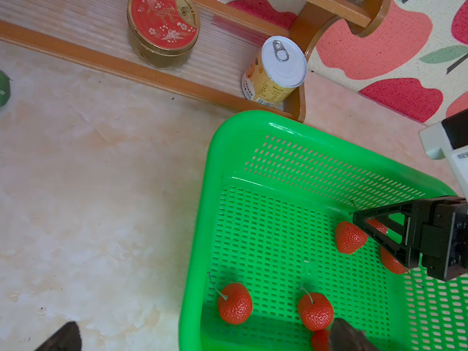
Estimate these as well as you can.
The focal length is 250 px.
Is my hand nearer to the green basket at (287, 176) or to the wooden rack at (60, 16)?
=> the green basket
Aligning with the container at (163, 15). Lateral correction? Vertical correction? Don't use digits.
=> five centimetres left and fourteen centimetres up
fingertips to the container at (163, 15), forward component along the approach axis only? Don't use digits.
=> thirty-three centimetres
